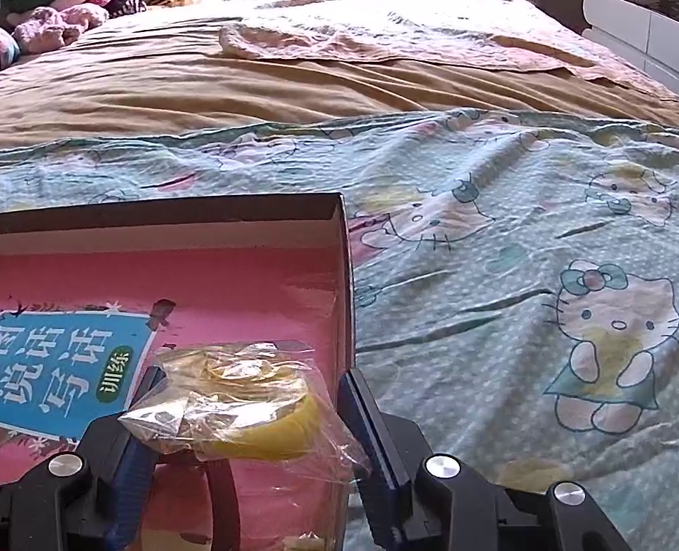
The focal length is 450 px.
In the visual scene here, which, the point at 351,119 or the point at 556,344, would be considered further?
the point at 351,119

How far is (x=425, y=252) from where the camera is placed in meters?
0.259

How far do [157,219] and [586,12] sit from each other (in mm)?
2298

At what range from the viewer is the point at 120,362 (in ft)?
0.655

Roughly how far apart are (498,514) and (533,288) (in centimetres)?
18.4

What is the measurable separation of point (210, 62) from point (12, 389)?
2.047 ft

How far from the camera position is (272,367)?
0.116 m

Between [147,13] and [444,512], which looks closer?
[444,512]

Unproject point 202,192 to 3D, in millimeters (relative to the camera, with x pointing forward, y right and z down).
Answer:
(335, -106, -66)

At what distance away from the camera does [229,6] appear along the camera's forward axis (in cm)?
119.5

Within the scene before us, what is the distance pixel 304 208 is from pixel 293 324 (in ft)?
0.240

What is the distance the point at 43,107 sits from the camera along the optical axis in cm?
57.9

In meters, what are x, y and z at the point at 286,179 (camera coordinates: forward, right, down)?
(0.340, -0.040, -0.074)

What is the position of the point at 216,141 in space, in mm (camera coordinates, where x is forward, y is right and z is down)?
(410, -117, -131)

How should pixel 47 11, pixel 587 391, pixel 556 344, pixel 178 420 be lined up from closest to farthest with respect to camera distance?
pixel 178 420 → pixel 587 391 → pixel 556 344 → pixel 47 11

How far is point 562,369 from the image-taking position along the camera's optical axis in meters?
0.194

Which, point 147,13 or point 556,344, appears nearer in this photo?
point 556,344

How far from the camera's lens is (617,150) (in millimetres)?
381

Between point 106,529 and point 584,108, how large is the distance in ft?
1.946

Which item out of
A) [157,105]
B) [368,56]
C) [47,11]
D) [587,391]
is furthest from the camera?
[47,11]

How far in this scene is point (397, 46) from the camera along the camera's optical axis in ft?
2.117

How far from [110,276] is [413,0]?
1261 millimetres

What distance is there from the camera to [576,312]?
22.0 centimetres
